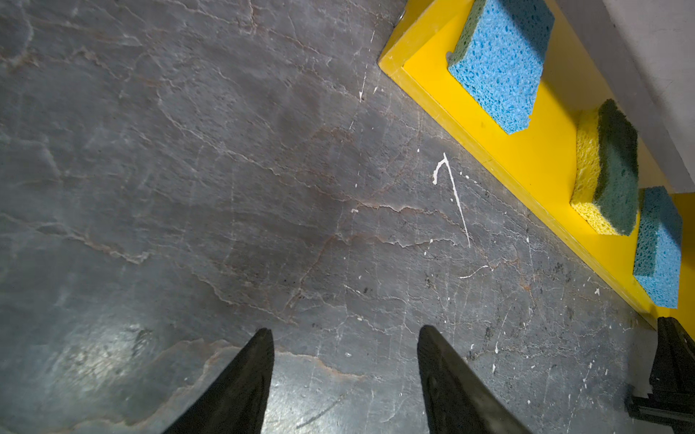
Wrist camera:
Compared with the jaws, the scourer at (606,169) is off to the right.
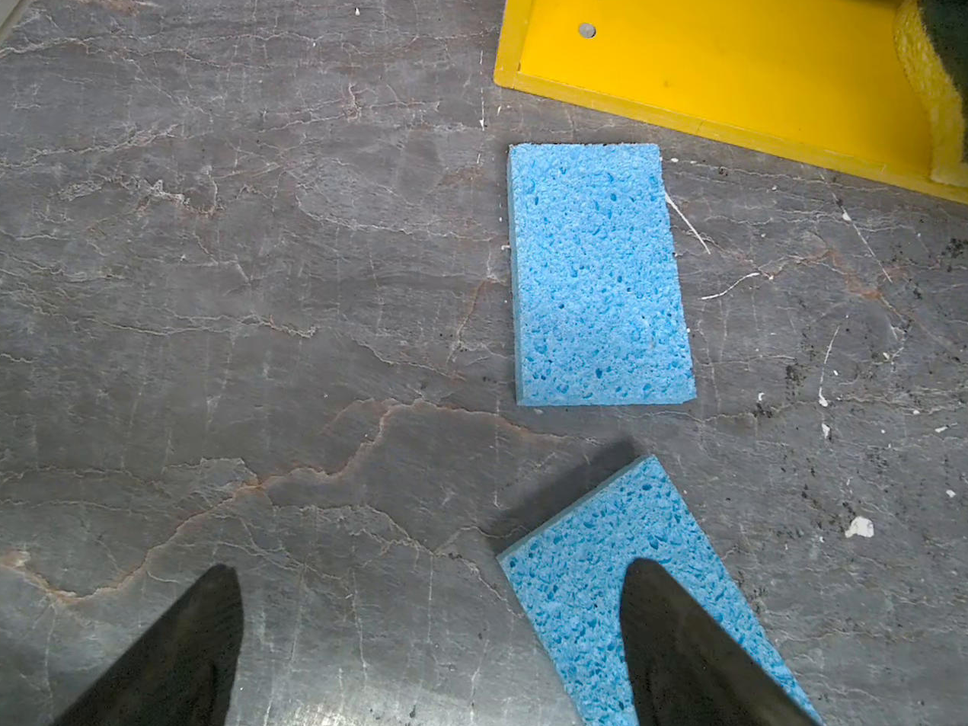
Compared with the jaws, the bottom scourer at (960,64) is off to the right.
